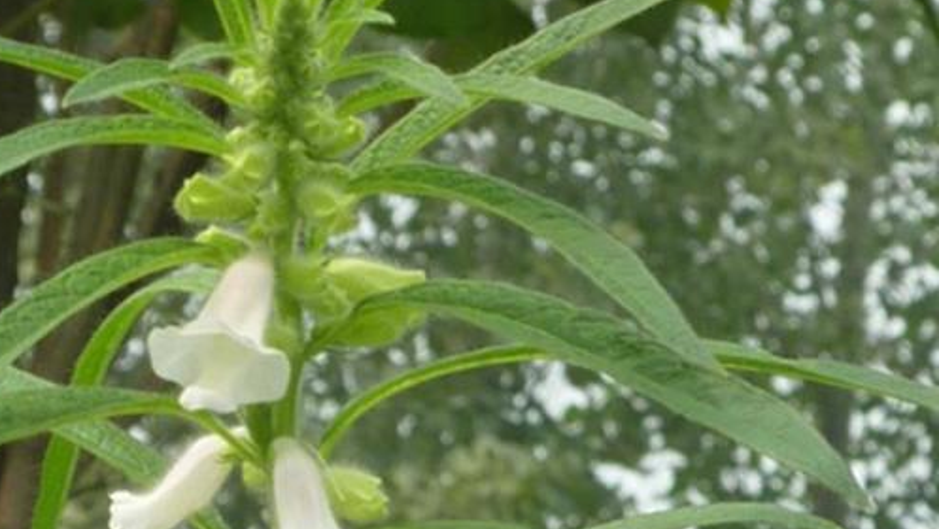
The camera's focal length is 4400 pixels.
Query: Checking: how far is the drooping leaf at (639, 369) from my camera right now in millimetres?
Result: 644
